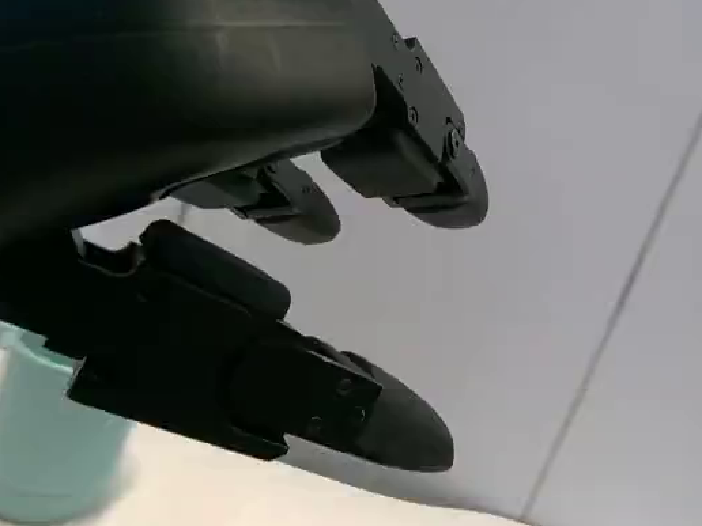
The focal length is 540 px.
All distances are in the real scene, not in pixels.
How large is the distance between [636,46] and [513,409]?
1.133ft

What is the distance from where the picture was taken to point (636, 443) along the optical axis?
49.5 cm

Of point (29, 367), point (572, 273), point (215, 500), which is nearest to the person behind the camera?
point (29, 367)

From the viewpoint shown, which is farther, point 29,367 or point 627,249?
point 627,249

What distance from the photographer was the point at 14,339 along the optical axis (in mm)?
304

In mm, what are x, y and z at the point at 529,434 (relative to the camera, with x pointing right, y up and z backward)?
(169, -163, -498)

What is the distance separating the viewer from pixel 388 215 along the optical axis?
0.475 m

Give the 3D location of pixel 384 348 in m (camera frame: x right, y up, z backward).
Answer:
(0.031, -0.078, -0.489)

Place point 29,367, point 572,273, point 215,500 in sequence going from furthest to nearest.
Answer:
point 572,273, point 215,500, point 29,367

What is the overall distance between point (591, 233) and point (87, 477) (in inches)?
16.76

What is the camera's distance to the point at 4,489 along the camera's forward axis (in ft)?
0.983

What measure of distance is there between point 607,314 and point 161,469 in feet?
1.302

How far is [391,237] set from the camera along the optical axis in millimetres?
477

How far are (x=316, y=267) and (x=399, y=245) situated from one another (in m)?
0.076

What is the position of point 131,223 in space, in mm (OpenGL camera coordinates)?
(-191, 35, -479)

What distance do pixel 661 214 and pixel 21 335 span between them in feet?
1.626

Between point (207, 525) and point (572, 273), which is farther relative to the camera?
point (572, 273)

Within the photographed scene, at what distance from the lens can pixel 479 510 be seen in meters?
0.511

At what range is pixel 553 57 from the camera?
0.453 meters

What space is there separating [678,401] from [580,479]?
4.68 inches

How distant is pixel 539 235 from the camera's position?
0.473 meters

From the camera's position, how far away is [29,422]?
0.962 feet

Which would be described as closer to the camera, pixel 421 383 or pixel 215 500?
pixel 215 500
